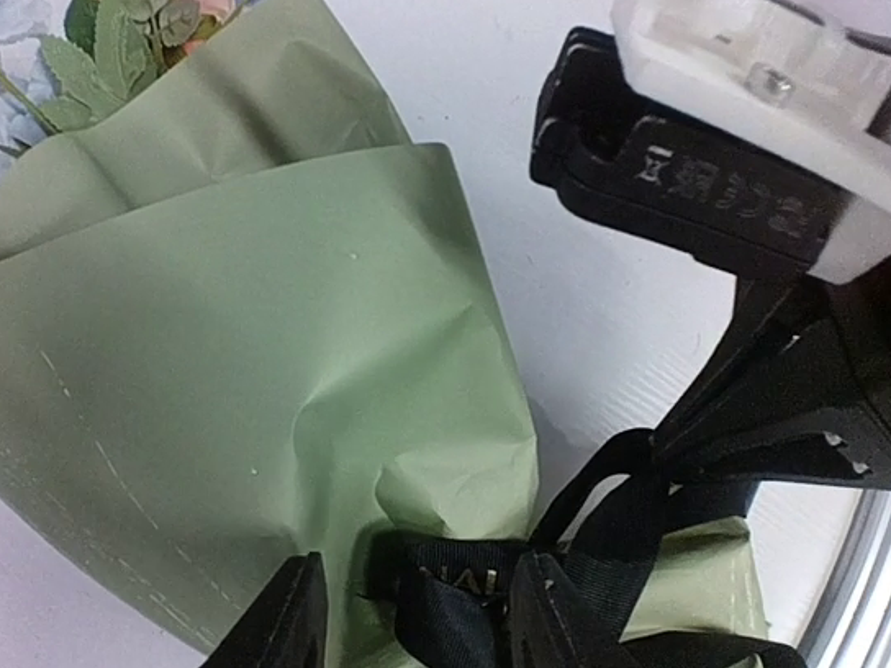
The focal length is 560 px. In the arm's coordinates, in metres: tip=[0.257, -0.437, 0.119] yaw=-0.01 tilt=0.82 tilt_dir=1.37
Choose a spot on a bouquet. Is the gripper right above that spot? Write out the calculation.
Bouquet: at (244, 354)
Where the gripper would land: (389, 547)
Error right in the picture ≈ -0.036 m
Error up in the picture ≈ 0.042 m
Picture right, in the arm's axes = (cos(yaw), sin(yaw)) = (cos(-0.01), sin(-0.01)) = (1.000, -0.010)
Picture up, in the arm's axes = (-sin(yaw), cos(yaw)) = (0.010, 1.000)
Move = error right × picture right + error up × picture up = -0.036 × (1.000, -0.010) + 0.042 × (0.010, 1.000) = (-0.036, 0.042) m
Goal = tip + move = (0.257, -0.437) + (-0.036, 0.042) = (0.221, -0.395) m
Distance to move = √((-0.036)² + 0.042²) = 0.055 m
Lined up (within 0.02 m)? 0.055 ≥ 0.02, so no
